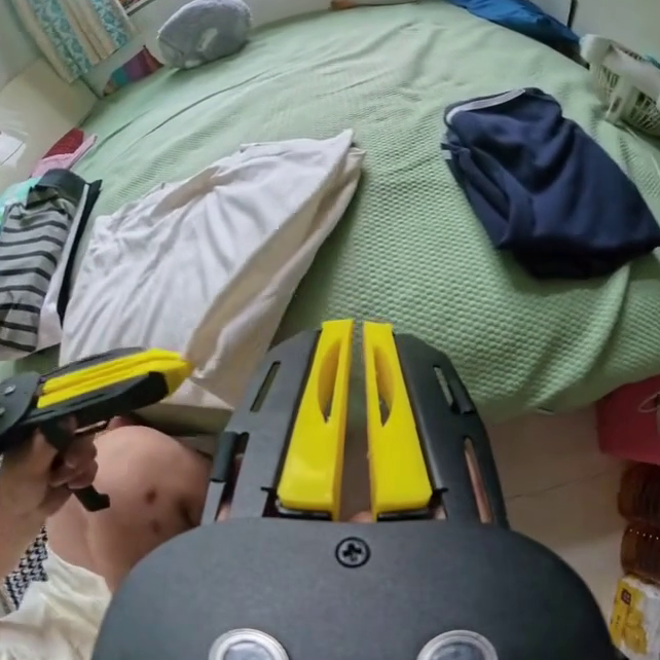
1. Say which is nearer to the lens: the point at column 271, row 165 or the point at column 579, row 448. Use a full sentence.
In the depth comparison of the point at column 271, row 165 and the point at column 579, row 448, the closer one is the point at column 271, row 165.
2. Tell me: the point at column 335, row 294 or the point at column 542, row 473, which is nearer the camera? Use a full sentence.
Between the point at column 335, row 294 and the point at column 542, row 473, the one closer to the camera is the point at column 335, row 294.
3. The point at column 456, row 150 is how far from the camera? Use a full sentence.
By my estimate, the point at column 456, row 150 is 30.0 centimeters from the camera.
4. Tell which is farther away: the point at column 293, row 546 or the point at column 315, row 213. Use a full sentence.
Between the point at column 293, row 546 and the point at column 315, row 213, the object deeper in the scene is the point at column 315, row 213.
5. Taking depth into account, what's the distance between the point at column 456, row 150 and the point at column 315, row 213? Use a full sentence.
The point at column 315, row 213 lies at a distance from the point at column 456, row 150 of about 20.0 centimeters.
